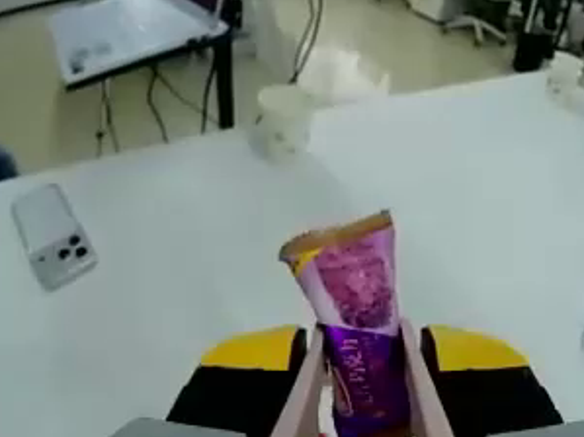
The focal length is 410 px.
* **the spot at (391,133) camera range (mm):** 593
* **greater camera distance (the white phone at (51,233), the white paper cup at (282,121)):** white paper cup
* **the spot at (360,90) z-depth (mm):** 2340
* **the spot at (573,240) z-depth (mm):** 433
* **depth margin the spot at (38,24) over the spot at (315,272) (mm):** 2961
* **the white phone at (51,233) → the white paper cup at (282,121) length (mm):** 304
* **depth at the spot at (67,75) (mm):** 487
